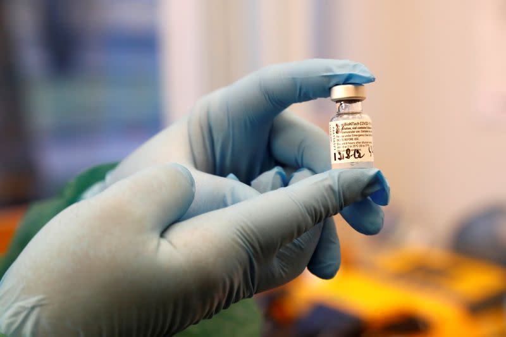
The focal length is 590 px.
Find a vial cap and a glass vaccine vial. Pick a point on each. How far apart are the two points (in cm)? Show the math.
Vial cap: pixel (348, 92), depth: about 22.5 cm
Glass vaccine vial: pixel (350, 129), depth: about 22.0 cm
Difference in the image plane: about 1.4 cm
Depth difference = 22.5 - 22.0 = 0.5 cm
Distance = sqrt(difference in the image plane^2 + depth difference^2) = sqrt(1.4^2 + 0.5^2) = 1.5 cm
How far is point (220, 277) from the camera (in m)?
0.203
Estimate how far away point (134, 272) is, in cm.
19.3
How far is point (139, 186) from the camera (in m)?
0.208
